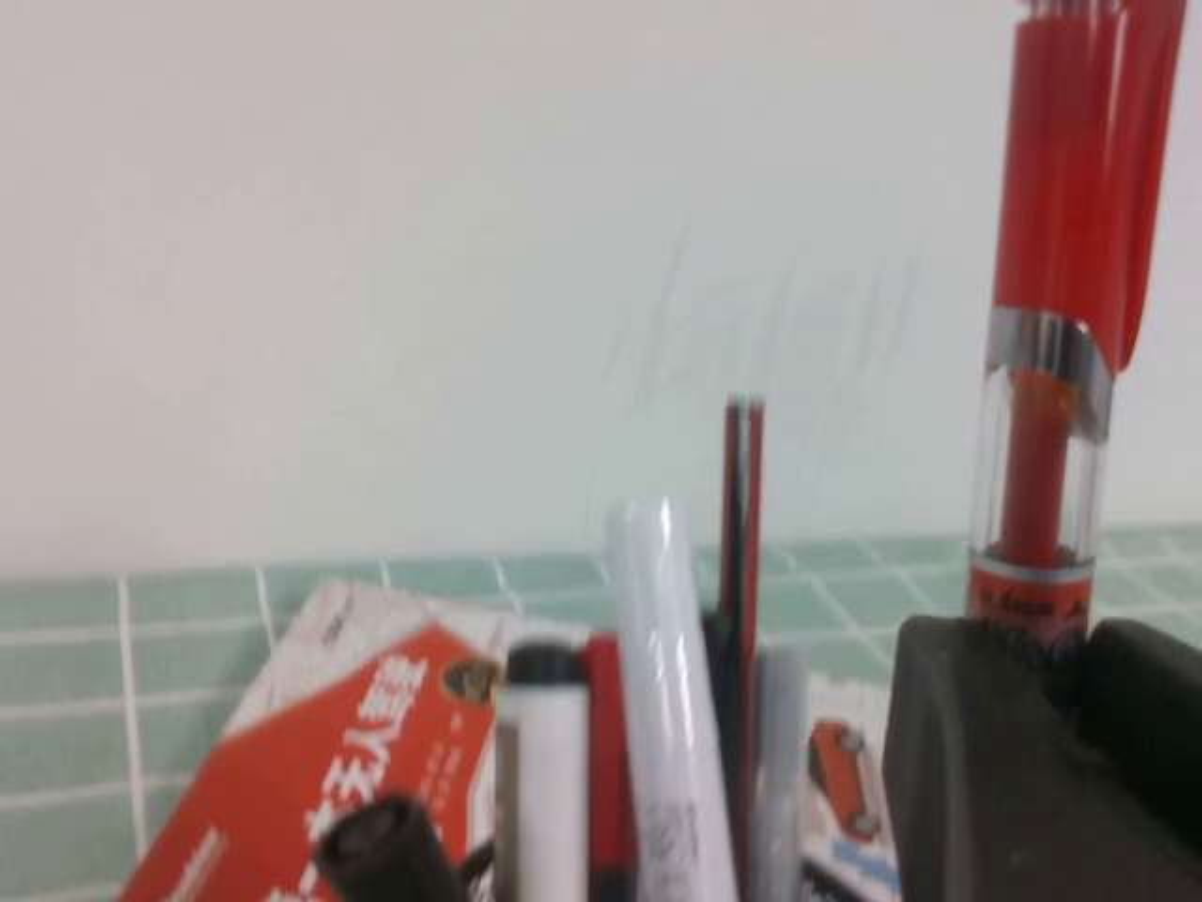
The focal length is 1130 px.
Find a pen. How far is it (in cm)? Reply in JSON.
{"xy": [1095, 61], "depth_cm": 9.8}
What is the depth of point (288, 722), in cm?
35.2
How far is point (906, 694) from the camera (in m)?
0.11
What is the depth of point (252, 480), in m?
0.44
